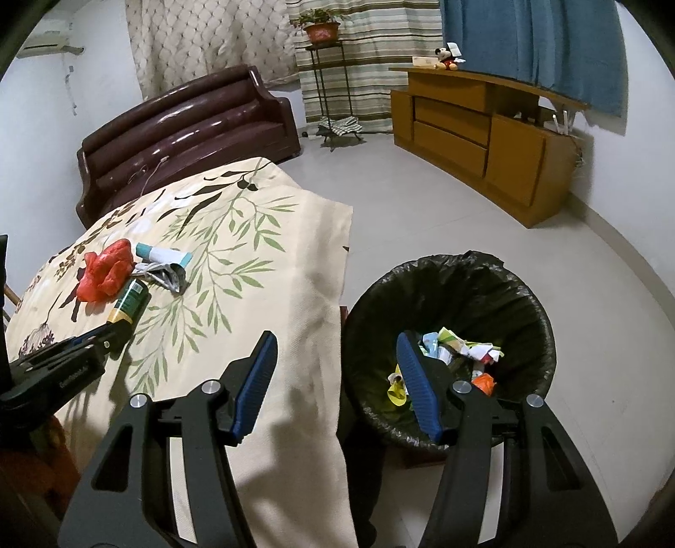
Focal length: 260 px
Q: When you look at this picture and think about how far things are from the camera, which would you say is nearer, the tube at (128,302) or point (322,152)? Tell me briefly.
A: The closer one is the tube at (128,302).
Q: What's the z-distance of the black-lined trash bin at (527,295) from the camera? Tell me briefly.
A: About 0.25 meters.
Q: Which has the larger distance to the camera, point (365,91) or point (319,186)? Tell me briefly.
A: I think point (365,91).
